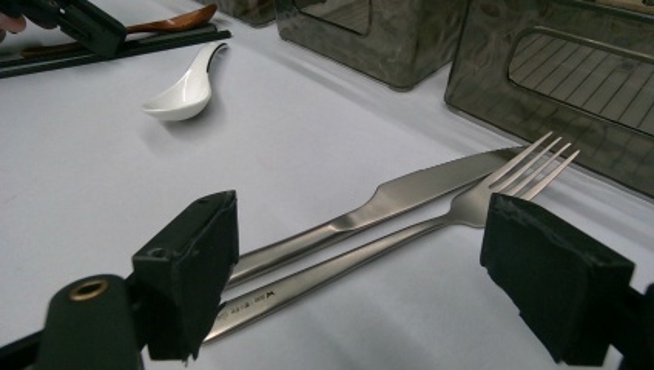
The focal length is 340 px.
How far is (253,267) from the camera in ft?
0.499

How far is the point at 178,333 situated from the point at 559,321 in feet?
0.253

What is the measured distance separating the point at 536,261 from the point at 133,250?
0.170 meters

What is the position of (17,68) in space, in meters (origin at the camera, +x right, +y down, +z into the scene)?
(-0.278, -0.105, 0.301)

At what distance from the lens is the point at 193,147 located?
0.712 feet

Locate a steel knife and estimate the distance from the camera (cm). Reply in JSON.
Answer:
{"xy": [431, 185], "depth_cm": 17.5}

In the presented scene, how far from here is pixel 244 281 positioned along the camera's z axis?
0.494 feet

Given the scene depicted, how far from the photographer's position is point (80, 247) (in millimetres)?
170

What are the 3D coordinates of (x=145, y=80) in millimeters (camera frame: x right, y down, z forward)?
(-152, -87, 280)

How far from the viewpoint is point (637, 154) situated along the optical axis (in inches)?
6.22

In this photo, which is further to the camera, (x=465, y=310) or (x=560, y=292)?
(x=465, y=310)

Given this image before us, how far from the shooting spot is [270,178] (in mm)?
193

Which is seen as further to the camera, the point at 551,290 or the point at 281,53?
the point at 281,53

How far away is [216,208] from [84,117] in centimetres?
23.4

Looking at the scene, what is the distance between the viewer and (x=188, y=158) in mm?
210

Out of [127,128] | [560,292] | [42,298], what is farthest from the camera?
[127,128]

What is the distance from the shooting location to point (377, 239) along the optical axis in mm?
156
